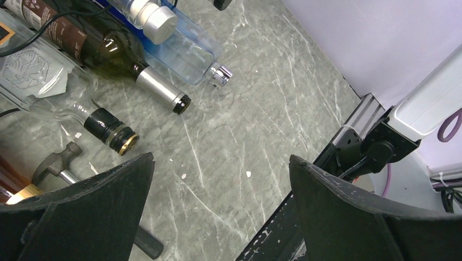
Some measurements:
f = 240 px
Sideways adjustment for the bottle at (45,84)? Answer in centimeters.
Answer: left 16.9
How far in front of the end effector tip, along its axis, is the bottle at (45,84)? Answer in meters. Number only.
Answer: 0.091
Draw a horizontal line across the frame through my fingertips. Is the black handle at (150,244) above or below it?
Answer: below
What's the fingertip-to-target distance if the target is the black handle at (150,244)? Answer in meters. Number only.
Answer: 0.188
